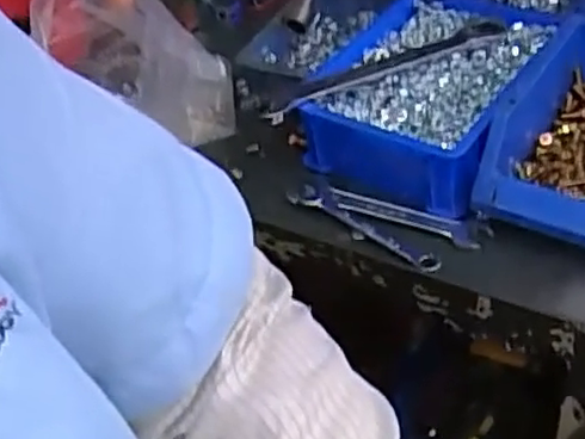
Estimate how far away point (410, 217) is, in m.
0.564
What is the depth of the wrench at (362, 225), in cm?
56.7
